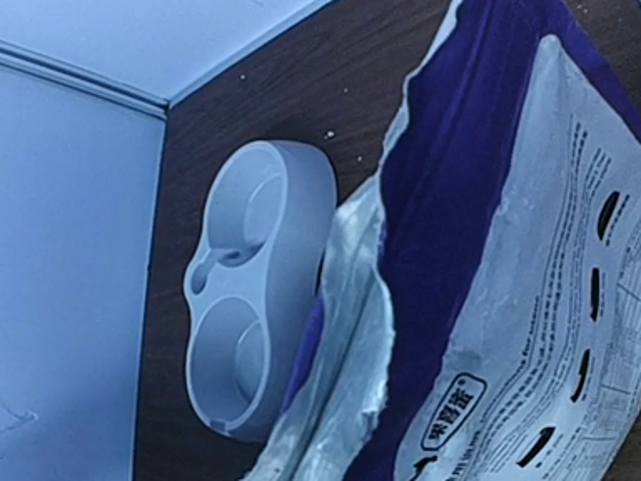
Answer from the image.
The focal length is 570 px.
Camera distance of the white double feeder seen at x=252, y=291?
514 mm
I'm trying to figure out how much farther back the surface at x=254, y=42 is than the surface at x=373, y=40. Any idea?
170 mm
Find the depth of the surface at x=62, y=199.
769 mm
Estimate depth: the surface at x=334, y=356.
99 mm
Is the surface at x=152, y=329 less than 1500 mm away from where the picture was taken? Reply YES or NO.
YES
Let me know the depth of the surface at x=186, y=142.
793 mm
